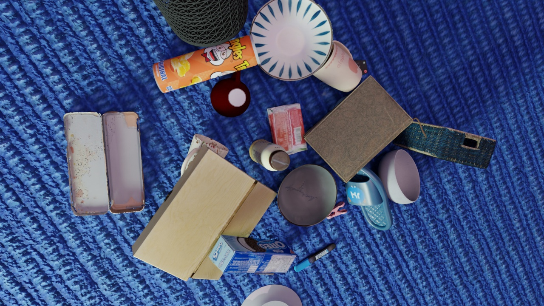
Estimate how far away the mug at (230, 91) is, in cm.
83.7
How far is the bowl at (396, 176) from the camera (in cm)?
97.3
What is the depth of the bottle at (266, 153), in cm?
84.0
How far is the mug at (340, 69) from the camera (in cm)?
89.2
